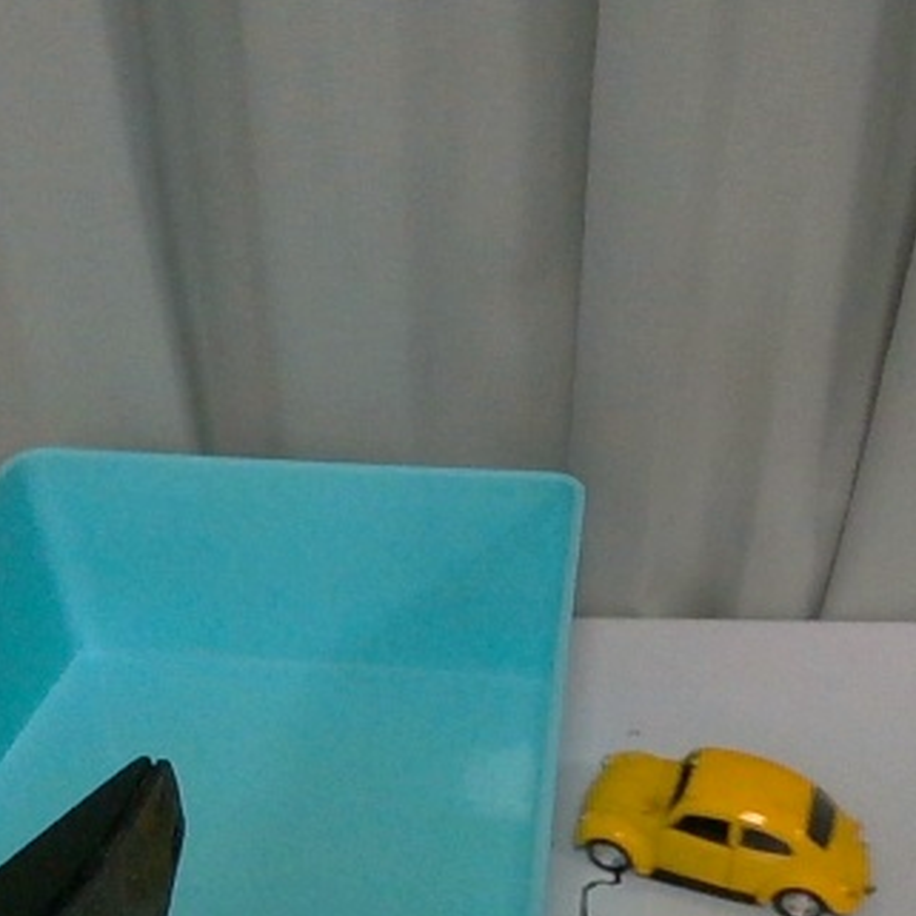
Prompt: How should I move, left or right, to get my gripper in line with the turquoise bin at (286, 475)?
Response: left

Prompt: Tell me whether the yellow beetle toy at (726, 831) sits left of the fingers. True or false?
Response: false

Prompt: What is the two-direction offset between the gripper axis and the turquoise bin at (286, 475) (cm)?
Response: 10.2 cm to the left, 14.6 cm down

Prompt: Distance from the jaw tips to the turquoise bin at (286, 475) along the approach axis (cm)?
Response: 33.8 cm

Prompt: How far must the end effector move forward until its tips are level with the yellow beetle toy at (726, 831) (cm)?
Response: 21.5 cm

